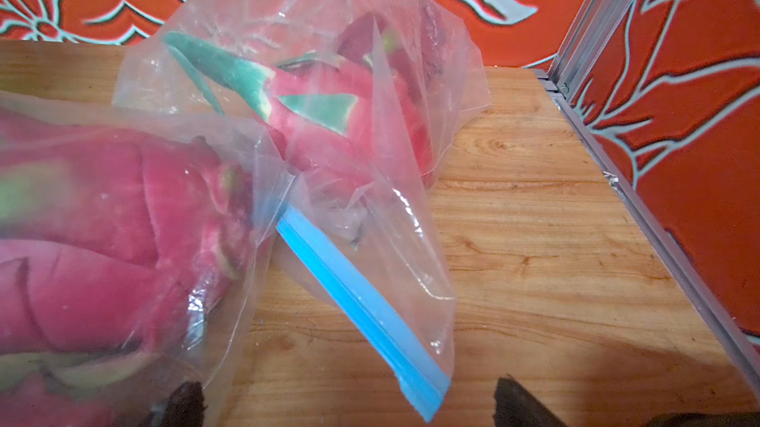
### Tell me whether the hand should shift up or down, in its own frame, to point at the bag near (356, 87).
up

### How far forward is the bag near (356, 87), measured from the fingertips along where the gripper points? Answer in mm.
127

